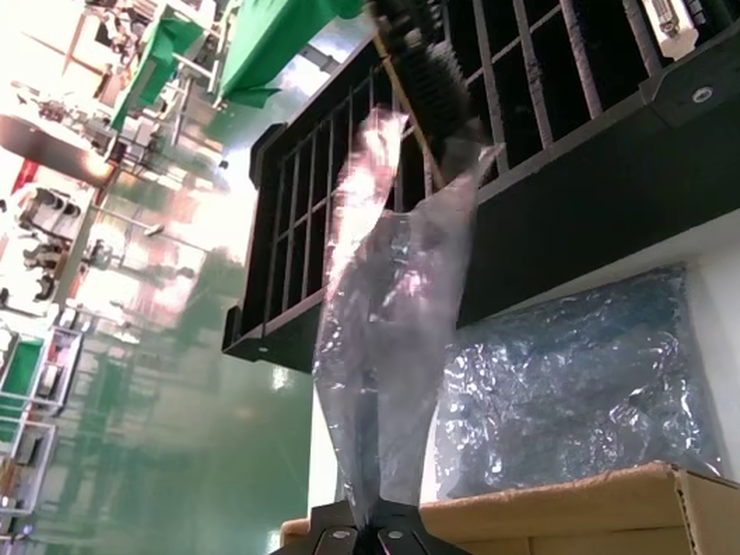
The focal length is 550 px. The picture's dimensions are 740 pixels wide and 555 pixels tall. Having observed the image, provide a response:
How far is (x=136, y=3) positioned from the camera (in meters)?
5.470

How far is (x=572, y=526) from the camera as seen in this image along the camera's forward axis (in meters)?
0.372

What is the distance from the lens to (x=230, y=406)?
3031 millimetres

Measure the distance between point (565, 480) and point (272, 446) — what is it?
2.287 m

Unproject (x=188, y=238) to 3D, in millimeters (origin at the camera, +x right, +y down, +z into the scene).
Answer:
(-1543, -331, 4589)

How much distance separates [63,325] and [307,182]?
6.938m

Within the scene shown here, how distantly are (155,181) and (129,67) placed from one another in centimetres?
120.9

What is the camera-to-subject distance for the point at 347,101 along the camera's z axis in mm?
690

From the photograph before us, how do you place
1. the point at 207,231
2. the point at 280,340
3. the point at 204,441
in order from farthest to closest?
1. the point at 207,231
2. the point at 204,441
3. the point at 280,340

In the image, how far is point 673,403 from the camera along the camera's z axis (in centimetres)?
39.2

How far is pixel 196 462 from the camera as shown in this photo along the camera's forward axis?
123.39 inches

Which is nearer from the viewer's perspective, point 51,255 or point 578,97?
point 578,97

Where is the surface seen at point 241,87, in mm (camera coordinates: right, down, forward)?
(-428, -630, 1816)

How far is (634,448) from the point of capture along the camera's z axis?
0.400m

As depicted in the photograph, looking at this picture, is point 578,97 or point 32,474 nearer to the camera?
point 578,97

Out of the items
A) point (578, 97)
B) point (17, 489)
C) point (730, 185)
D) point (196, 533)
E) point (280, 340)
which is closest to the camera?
point (730, 185)

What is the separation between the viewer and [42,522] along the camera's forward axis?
17.401 ft

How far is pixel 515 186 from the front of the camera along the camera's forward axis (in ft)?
1.260

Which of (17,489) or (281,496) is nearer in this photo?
(281,496)

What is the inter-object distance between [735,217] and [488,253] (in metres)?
0.175

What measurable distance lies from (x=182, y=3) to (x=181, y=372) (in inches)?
154.19

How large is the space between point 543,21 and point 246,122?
417.1 centimetres

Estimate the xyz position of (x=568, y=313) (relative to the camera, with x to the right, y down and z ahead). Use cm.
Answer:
(17.1, 3.2, 48.3)
